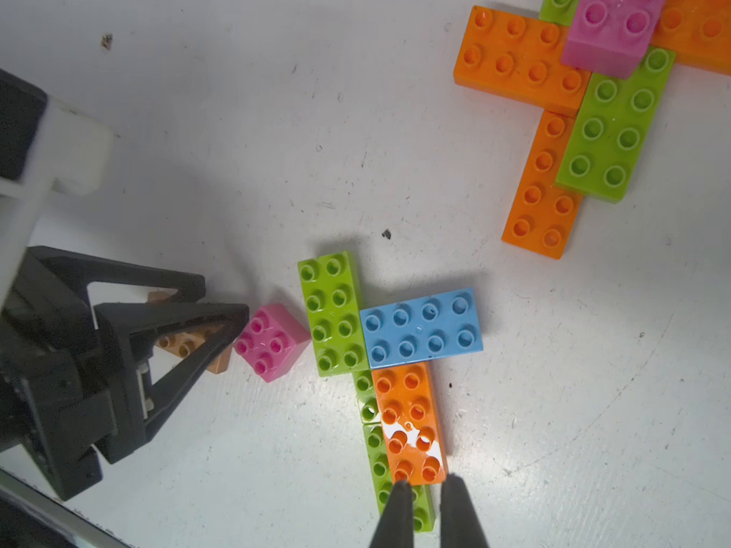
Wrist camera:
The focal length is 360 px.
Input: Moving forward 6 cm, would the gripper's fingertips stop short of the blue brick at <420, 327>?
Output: Yes.
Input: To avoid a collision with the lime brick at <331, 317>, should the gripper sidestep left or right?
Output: Right.
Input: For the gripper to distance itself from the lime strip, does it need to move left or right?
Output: Right.
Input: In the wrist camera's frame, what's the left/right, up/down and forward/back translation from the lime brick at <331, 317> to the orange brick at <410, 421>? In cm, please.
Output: Right: 4.4 cm / down: 5.2 cm / back: 0.8 cm.
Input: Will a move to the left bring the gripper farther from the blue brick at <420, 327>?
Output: Yes.
